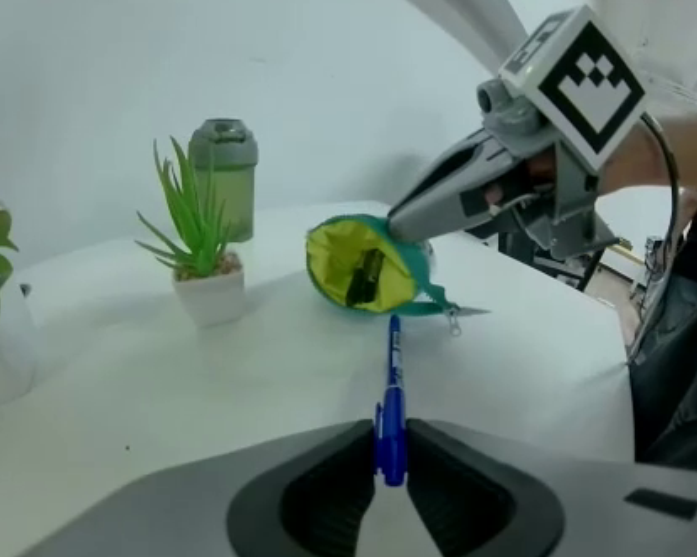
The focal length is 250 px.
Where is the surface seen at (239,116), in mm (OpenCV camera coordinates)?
(-218, -314, 449)

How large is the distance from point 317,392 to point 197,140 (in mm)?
304

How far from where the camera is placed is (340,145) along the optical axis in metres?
0.624

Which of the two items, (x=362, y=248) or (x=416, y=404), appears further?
(x=362, y=248)

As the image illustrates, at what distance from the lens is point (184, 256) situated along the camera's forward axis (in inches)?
6.70

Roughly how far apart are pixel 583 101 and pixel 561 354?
23.1 cm

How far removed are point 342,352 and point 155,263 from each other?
265 millimetres

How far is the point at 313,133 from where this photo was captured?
1.856ft

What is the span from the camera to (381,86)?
1.973 ft

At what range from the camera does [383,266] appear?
21.2 centimetres

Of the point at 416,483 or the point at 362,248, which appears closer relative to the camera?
the point at 416,483

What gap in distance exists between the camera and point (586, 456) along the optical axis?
4.12 inches

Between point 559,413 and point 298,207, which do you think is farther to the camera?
point 298,207

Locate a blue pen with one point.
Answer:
[391,403]

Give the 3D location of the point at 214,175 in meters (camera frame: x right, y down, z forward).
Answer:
(-0.161, -0.123, 0.286)

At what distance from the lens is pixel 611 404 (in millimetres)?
140

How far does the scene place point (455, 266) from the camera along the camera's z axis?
35.5cm

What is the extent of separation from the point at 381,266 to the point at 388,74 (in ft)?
2.185
